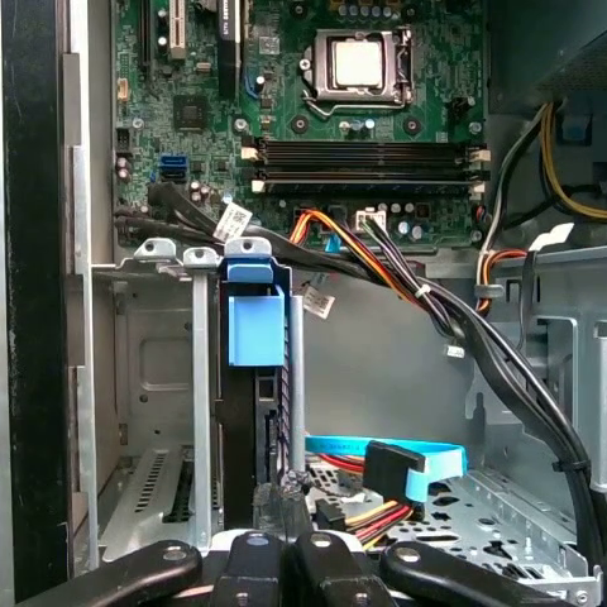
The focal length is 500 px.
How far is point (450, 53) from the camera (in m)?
0.331
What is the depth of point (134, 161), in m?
0.319
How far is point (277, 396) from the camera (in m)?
0.193
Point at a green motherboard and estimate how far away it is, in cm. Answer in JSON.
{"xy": [177, 116], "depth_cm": 32.0}
